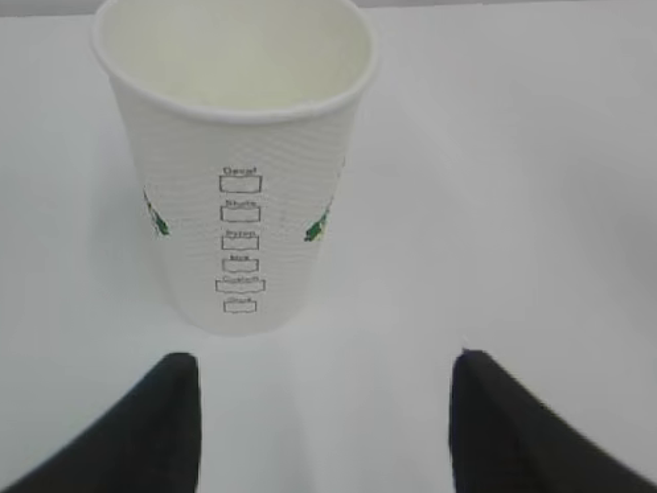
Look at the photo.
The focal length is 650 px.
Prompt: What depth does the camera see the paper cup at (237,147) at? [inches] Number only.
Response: 6.8

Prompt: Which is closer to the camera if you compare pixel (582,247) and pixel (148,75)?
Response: pixel (148,75)

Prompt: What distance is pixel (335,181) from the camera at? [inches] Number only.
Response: 8.4

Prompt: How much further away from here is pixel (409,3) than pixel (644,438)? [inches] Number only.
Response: 10.3

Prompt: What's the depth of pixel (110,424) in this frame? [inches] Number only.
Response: 3.6

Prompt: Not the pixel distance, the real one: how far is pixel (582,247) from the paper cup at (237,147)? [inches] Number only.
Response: 8.0

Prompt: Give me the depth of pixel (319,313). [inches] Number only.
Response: 10.7

